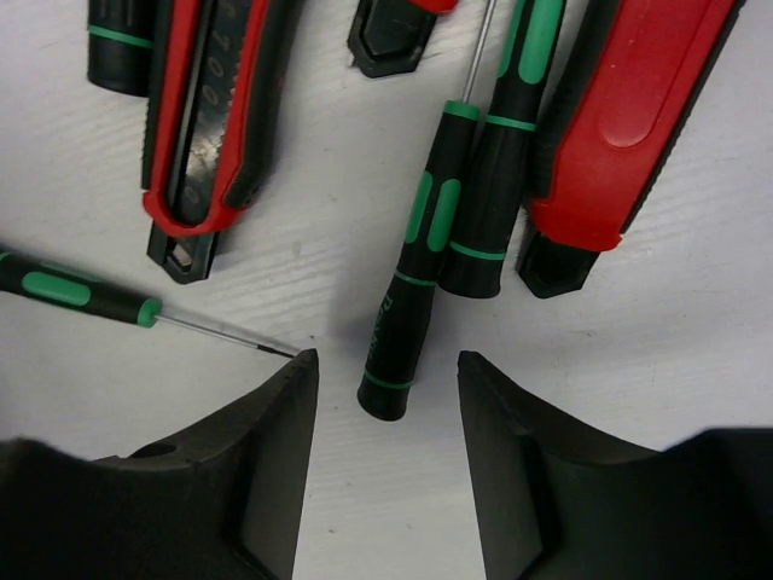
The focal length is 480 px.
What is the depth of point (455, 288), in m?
0.136
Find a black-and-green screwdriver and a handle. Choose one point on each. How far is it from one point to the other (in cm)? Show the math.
Black-and-green screwdriver: pixel (406, 307), depth ≈ 14.2 cm
Handle: pixel (54, 284), depth ≈ 15.1 cm
Difference in the image plane ≈ 11.3 cm
Depth difference = 15.1 − 14.2 = 0.9 cm
Total distance = √(difference in the image plane² + depth difference²) = √(11.3² + 0.9²) = 11.3 cm
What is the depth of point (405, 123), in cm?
13.5
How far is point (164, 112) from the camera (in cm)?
12.4
